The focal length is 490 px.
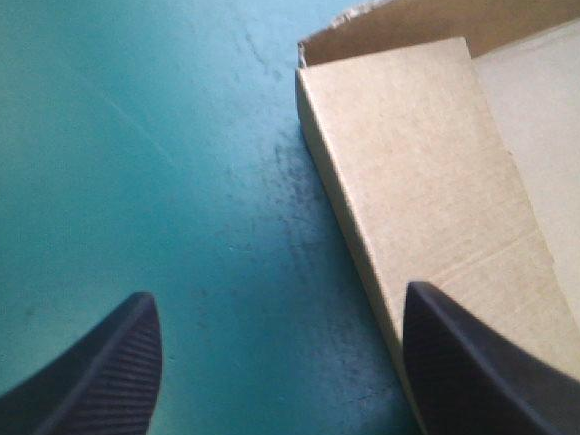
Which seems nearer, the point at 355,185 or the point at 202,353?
the point at 355,185

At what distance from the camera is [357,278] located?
29.7 centimetres

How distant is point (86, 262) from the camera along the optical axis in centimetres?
30.2

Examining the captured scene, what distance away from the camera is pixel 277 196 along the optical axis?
0.980 feet

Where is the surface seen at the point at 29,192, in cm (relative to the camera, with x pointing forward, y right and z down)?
(30.4, -16.1, -1.6)

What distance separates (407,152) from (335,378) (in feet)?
0.487

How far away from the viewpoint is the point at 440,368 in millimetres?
98

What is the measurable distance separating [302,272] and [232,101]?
0.113 meters

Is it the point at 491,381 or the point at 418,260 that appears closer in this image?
the point at 491,381

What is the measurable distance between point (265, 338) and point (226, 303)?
0.102 feet

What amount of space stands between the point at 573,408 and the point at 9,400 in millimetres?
80

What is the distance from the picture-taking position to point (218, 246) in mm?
300

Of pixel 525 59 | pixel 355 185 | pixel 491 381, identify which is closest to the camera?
pixel 491 381

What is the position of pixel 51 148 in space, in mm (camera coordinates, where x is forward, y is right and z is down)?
(303, -148, -43)

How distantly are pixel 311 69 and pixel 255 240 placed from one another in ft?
0.406

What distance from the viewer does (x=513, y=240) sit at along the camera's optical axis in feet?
0.772

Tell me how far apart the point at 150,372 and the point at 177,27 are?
0.809 feet

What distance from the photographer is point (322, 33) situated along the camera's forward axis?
0.215 metres

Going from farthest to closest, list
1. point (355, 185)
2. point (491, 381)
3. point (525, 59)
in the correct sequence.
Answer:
point (525, 59) > point (355, 185) > point (491, 381)

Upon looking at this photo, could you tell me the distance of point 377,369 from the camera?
0.297 metres

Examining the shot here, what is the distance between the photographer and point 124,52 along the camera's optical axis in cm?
30.2

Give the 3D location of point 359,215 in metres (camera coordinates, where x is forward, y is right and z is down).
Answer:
(0.208, 0.029, -0.001)

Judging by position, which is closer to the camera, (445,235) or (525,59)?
(445,235)
